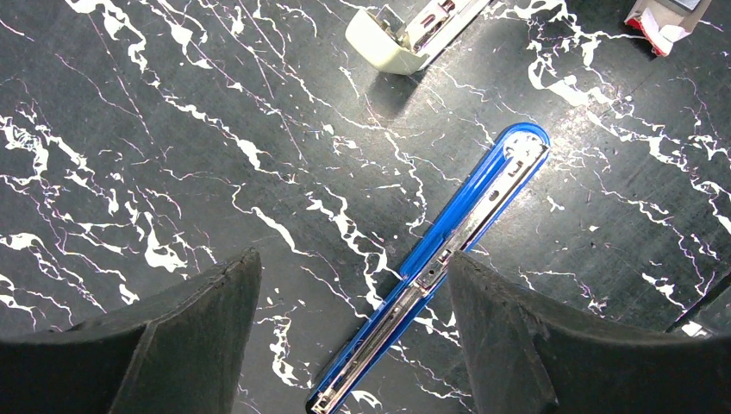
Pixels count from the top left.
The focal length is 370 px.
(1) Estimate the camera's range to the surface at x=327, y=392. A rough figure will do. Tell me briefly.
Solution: It's 30 centimeters away.
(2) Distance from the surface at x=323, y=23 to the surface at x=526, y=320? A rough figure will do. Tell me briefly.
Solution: 27 centimeters
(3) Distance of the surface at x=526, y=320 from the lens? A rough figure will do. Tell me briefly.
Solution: Roughly 8 centimeters from the viewpoint.
